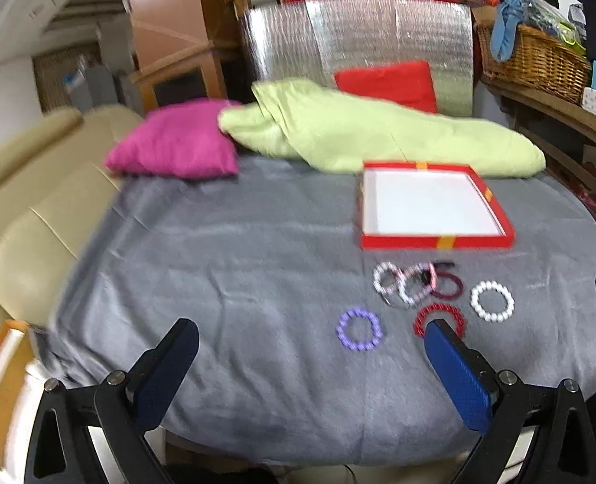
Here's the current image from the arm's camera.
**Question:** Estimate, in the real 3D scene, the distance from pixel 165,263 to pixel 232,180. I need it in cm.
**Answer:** Roughly 32.4 cm.

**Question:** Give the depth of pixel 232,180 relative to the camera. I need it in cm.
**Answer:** Roughly 70.5 cm.

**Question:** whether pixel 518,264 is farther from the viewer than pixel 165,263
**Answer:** No.

